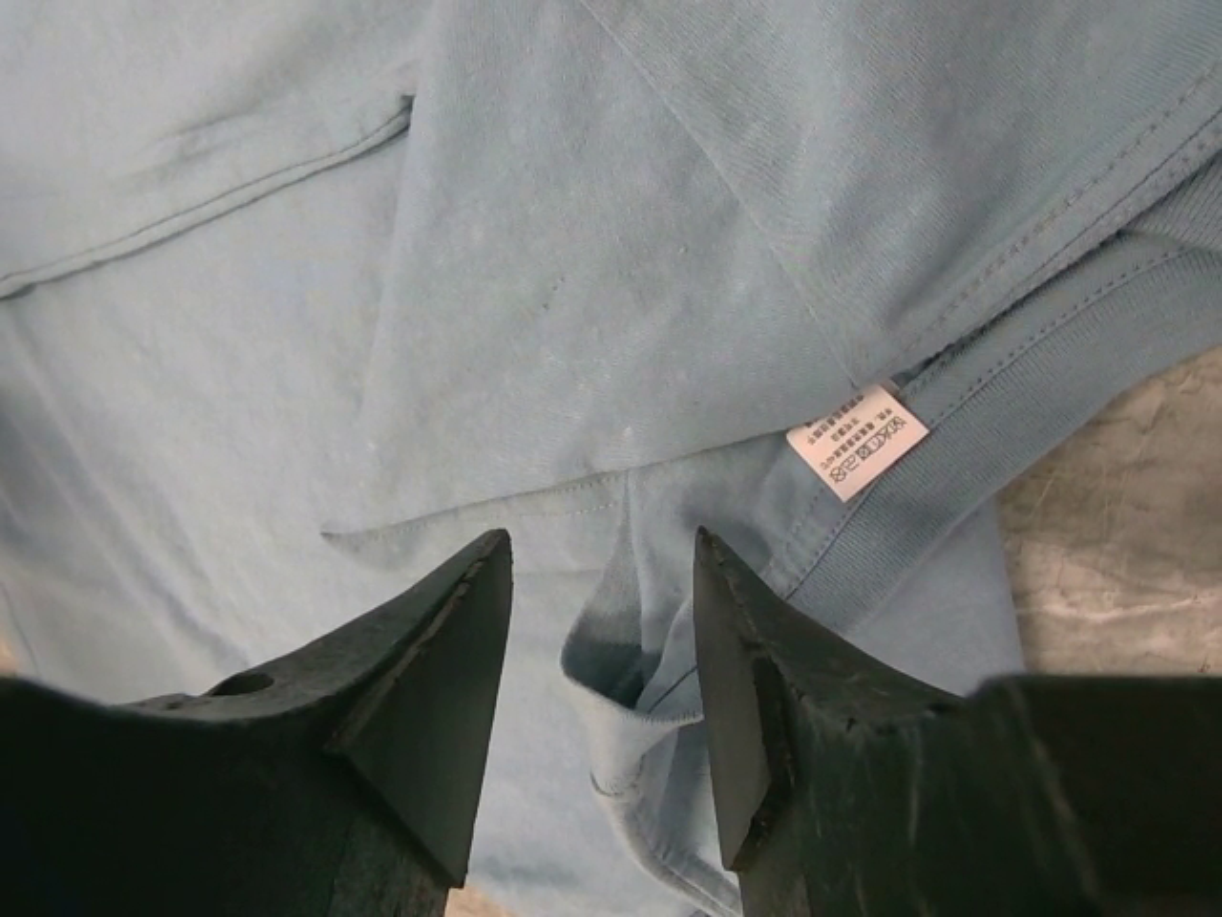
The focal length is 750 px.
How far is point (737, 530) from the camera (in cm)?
18.3
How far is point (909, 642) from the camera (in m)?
0.18
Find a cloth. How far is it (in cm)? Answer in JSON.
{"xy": [545, 310], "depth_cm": 18.6}
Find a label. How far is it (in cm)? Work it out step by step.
Pixel: (854, 444)
Opposite edges: (814, 470), (897, 402)
Size in the image = √((897 - 814)² + (470 - 402)²) = 107 px
Physical size ≈ 2.3 cm
Depth = focal length · physical size / size in the image = 750 · 2.3 / 107 = 16.1 cm
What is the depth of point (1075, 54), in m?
0.14
